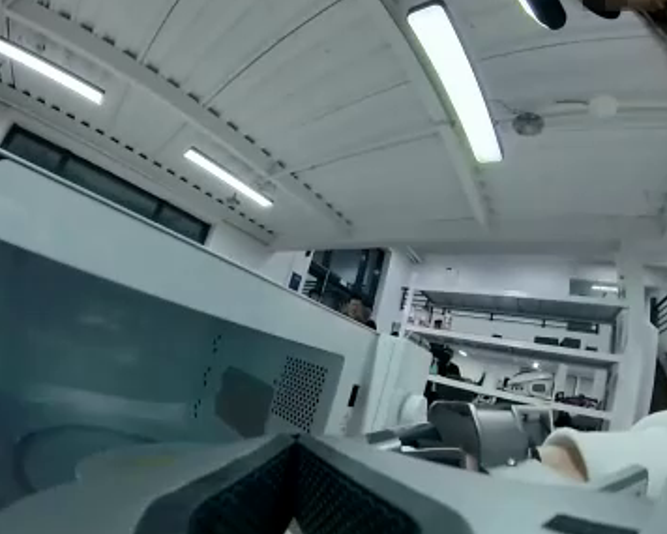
Between the point at column 349, row 531 and the point at column 474, row 205, which is nearer the lens?
[1] the point at column 349, row 531
[2] the point at column 474, row 205
[1] the point at column 349, row 531
Depth to the point at column 171, row 238, please.
[1] 0.14 metres
[2] 0.10 metres
[1] 0.14 metres
Which is further into the scene, the point at column 291, row 75 or the point at column 362, row 364?
[1] the point at column 291, row 75
[2] the point at column 362, row 364
[1] the point at column 291, row 75
Can you tell how far the point at column 435, row 137 is from the camera?
[1] 5.56 metres
[2] 2.54 metres
[2] 2.54 metres
In this photo, does the point at column 98, row 94 lie less than 1.6 metres from the point the shot was taken from?
[1] No
[2] Yes
[1] No
